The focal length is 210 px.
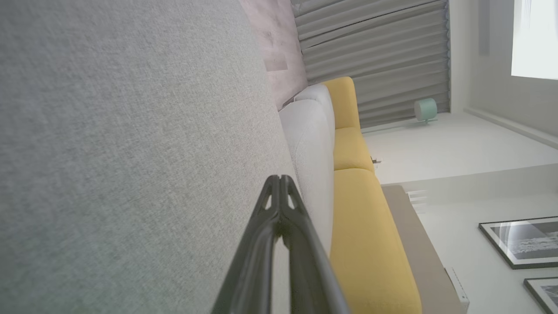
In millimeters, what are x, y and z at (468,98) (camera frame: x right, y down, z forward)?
(2793, -995, 3012)

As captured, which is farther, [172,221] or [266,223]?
[172,221]

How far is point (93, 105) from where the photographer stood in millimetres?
111

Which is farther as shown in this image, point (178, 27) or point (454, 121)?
point (454, 121)

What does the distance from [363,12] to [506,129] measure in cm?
230.9

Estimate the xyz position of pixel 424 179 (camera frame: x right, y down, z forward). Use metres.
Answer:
(1.254, 0.117, 1.805)

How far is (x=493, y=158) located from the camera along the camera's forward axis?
1.799 m

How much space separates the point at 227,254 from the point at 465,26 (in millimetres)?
4035

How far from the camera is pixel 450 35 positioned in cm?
275.3

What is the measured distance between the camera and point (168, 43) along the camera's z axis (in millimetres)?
168

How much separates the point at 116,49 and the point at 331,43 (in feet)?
11.935

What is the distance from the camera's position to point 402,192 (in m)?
1.764

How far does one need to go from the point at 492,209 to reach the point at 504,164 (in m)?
0.400

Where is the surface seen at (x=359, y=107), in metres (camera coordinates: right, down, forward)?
(1.326, -0.967, 3.470)

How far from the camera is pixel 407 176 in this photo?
192.6 cm

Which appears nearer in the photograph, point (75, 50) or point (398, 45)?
point (75, 50)

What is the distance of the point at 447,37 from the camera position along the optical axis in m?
2.825

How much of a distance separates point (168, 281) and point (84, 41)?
151 millimetres

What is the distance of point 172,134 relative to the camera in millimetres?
156

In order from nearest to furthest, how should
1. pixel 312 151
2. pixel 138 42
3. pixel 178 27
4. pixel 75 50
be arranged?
pixel 75 50 < pixel 138 42 < pixel 178 27 < pixel 312 151

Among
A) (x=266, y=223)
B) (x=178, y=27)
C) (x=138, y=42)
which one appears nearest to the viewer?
(x=266, y=223)

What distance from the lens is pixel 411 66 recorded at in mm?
3067

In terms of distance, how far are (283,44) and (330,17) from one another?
1.448 metres
